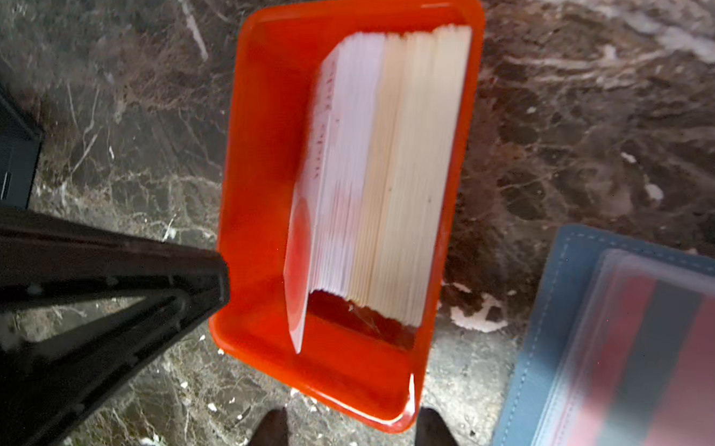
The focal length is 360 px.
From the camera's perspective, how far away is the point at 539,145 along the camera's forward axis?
13.5 centimetres

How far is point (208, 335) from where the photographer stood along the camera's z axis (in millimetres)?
217

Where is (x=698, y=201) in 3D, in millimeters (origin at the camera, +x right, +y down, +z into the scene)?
(106, -7, 116)

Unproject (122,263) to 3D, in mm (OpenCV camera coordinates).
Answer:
(-60, 10, 90)

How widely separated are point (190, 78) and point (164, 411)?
203mm

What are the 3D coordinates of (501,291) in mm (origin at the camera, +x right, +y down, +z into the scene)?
(56, 25, 142)

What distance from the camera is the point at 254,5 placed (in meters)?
0.195

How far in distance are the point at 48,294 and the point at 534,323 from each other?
14.4 cm

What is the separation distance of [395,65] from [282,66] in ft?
0.206

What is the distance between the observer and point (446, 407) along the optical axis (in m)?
0.153

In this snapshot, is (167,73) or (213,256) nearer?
(213,256)

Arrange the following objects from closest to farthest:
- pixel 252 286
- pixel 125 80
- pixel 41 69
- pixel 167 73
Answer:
pixel 252 286, pixel 167 73, pixel 125 80, pixel 41 69

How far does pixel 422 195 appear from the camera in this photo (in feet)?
0.367

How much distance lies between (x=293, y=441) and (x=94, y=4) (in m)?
0.316

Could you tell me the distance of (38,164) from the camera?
1.016 feet

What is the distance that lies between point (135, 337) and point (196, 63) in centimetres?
17.0

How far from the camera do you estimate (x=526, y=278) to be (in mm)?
138

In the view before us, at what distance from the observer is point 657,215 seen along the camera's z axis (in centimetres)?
12.0

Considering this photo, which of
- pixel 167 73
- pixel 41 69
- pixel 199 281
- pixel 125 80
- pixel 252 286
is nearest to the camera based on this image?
pixel 199 281

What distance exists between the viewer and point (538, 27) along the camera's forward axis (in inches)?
5.28

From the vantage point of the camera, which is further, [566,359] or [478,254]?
[478,254]

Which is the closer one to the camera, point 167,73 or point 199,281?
point 199,281

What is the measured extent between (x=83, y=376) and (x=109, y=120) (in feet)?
0.731
